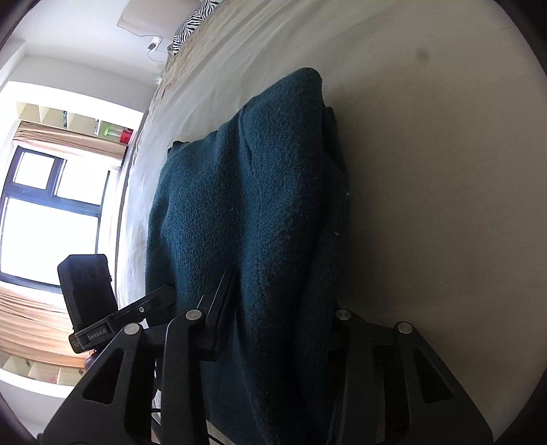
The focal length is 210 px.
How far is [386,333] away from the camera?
0.220 feet

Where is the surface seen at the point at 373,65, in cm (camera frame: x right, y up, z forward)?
(7.2, 10.7, 10.3)

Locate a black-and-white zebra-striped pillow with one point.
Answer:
(192, 17)

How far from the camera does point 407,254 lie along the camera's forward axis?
0.08 meters

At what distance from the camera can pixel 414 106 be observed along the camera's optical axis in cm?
8.4

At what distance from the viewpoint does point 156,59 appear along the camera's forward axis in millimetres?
1397

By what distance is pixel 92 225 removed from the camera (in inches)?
81.08

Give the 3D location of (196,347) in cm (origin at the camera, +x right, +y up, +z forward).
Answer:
(-2.6, -4.6, 6.5)

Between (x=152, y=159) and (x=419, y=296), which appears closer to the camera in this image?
(x=419, y=296)

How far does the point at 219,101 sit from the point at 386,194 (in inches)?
9.90

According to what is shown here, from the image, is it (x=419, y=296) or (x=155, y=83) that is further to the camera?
(x=155, y=83)

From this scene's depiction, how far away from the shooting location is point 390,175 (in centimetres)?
9.4

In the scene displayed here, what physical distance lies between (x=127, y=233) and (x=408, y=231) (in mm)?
738

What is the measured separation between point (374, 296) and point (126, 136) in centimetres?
290.6

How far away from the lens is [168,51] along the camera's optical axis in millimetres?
1098

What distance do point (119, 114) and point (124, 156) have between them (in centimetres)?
65.7

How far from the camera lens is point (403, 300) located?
81mm

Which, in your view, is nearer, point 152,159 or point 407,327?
point 407,327
